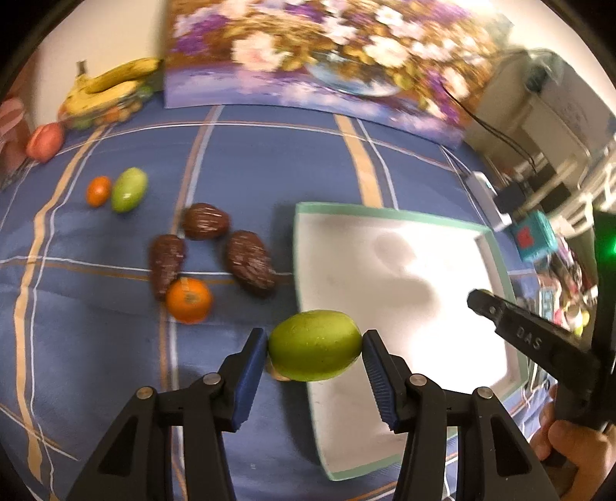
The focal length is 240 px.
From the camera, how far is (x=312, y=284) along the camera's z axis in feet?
0.682

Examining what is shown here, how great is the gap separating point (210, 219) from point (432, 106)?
1.433ft

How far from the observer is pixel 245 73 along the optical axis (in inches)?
10.09

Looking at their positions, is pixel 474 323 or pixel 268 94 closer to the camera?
pixel 474 323

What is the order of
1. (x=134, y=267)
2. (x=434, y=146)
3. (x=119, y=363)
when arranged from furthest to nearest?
(x=434, y=146) → (x=134, y=267) → (x=119, y=363)

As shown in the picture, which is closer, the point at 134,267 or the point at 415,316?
the point at 134,267

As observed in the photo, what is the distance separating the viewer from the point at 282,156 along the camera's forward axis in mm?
261

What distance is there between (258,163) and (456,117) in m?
0.415

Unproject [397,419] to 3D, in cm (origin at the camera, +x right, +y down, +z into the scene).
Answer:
(2.9, 4.9, 6.3)

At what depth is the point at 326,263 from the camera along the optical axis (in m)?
0.219

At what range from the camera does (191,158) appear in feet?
0.758

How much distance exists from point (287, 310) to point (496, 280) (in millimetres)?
296

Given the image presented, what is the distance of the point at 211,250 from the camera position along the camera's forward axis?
0.655 feet

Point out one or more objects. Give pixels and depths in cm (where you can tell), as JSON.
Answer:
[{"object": "small orange fruit", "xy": [98, 190]}, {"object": "red fruit", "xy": [45, 140]}, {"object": "green oval fruit", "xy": [128, 189], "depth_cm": 17.2}, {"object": "green round fruit", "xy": [315, 345], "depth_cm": 10.8}]

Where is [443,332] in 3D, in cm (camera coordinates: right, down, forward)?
(14.3, 6.7, 22.1)

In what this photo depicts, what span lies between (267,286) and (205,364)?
81 millimetres

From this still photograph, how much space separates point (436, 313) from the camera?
0.228 meters

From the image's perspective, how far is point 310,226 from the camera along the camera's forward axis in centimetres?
22.9
